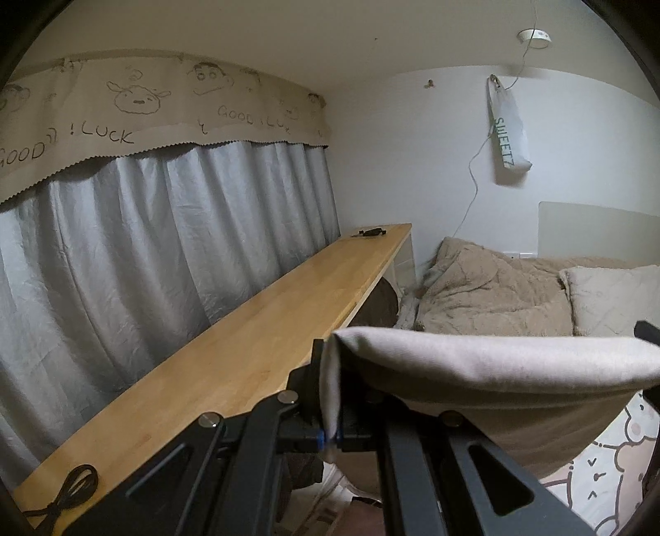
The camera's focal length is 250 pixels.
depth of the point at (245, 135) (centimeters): 57.9
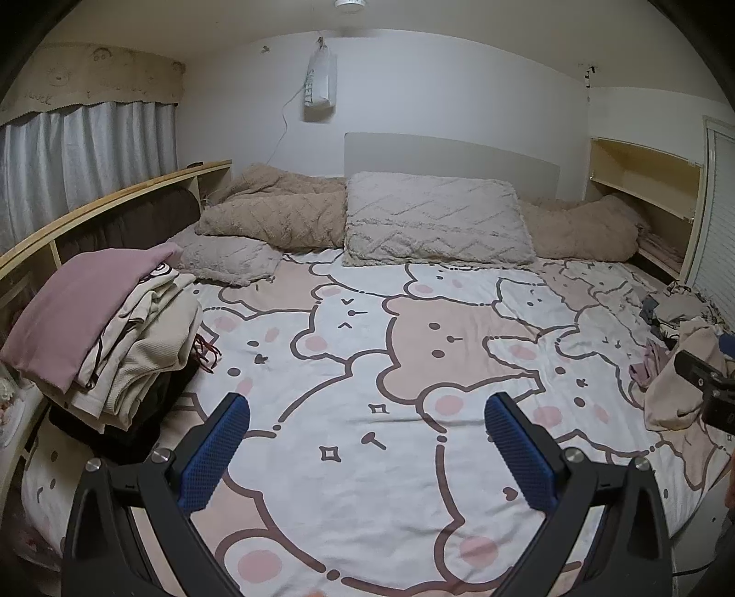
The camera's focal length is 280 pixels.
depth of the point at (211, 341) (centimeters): 50.6
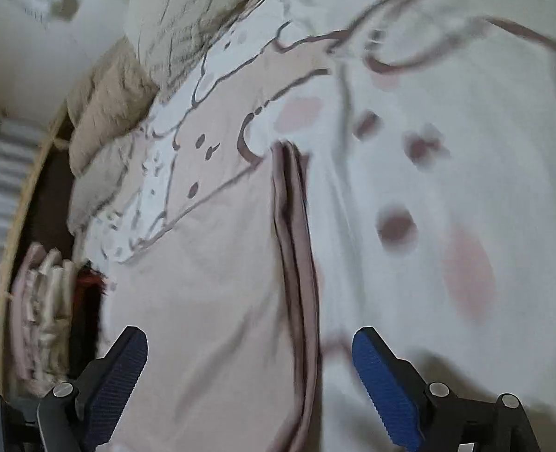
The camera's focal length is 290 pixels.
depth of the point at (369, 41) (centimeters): 20.1
